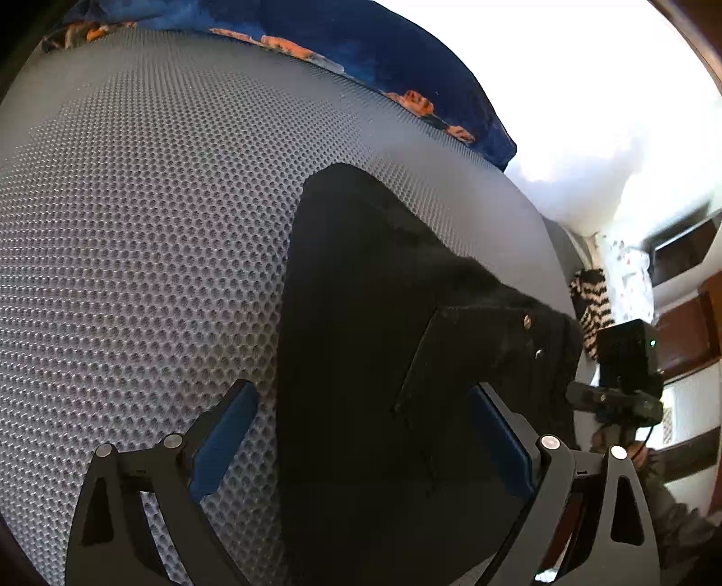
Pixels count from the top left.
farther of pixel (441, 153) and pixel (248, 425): pixel (441, 153)
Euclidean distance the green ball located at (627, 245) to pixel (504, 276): not found
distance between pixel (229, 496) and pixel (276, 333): 8.1 centimeters
